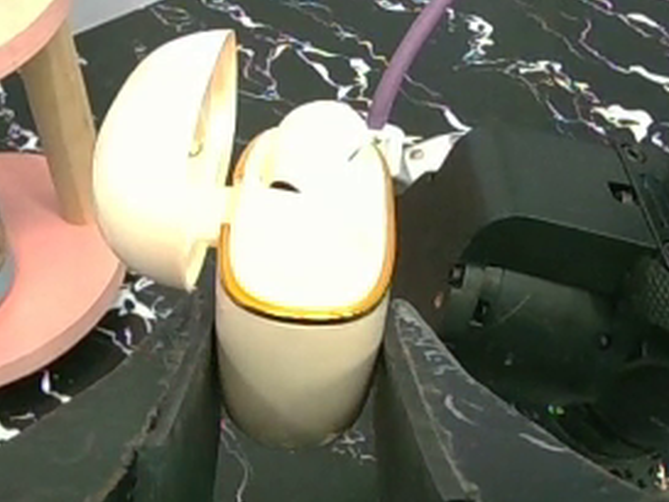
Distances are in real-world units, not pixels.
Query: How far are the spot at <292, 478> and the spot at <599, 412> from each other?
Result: 209 millimetres
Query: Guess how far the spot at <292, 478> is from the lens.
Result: 460 millimetres
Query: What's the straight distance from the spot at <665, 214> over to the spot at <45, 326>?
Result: 346 millimetres
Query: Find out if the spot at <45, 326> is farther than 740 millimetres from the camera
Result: No
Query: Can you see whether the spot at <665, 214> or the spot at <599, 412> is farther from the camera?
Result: The spot at <599, 412>
